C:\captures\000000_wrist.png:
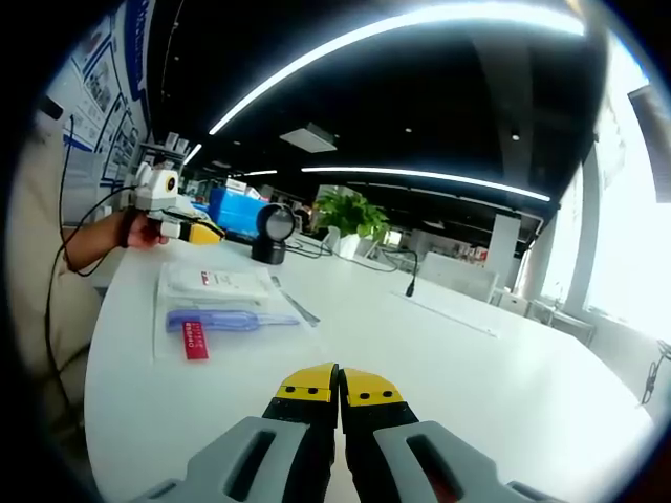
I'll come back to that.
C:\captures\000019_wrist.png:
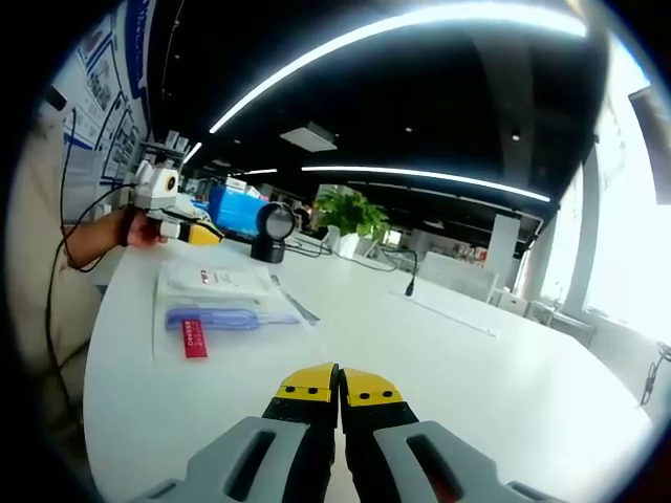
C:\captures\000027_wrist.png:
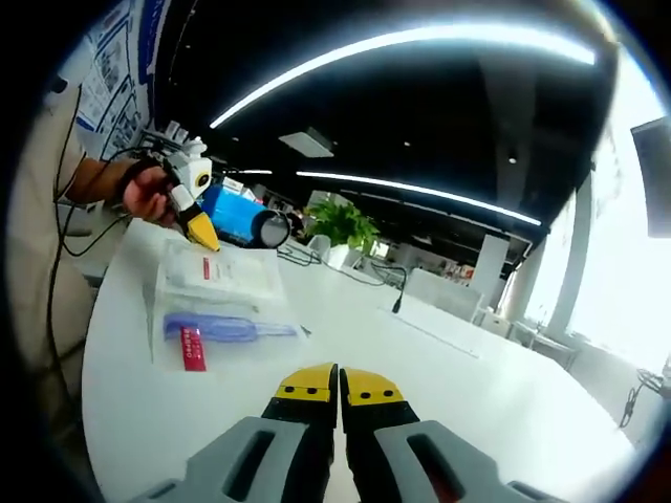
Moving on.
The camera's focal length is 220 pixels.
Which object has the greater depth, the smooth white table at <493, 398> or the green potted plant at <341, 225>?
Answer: green potted plant
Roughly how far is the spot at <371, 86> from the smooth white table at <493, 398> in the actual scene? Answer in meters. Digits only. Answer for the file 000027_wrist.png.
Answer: 3.02
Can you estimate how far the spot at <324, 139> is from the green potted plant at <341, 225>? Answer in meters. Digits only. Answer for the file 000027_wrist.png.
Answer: 3.56
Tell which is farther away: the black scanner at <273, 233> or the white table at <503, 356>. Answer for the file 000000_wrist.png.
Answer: black scanner
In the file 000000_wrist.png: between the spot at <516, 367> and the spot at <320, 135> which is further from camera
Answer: spot at <320, 135>
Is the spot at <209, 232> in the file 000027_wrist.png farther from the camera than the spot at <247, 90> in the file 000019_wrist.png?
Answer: no
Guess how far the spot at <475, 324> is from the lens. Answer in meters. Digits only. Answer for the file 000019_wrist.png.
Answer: 0.44
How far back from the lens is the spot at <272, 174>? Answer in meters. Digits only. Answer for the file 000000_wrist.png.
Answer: 5.46
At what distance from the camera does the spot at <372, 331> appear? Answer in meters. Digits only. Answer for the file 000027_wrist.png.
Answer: 0.36
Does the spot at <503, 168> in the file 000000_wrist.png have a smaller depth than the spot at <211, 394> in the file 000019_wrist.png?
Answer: no
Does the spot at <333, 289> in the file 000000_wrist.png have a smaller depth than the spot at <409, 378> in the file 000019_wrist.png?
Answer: no
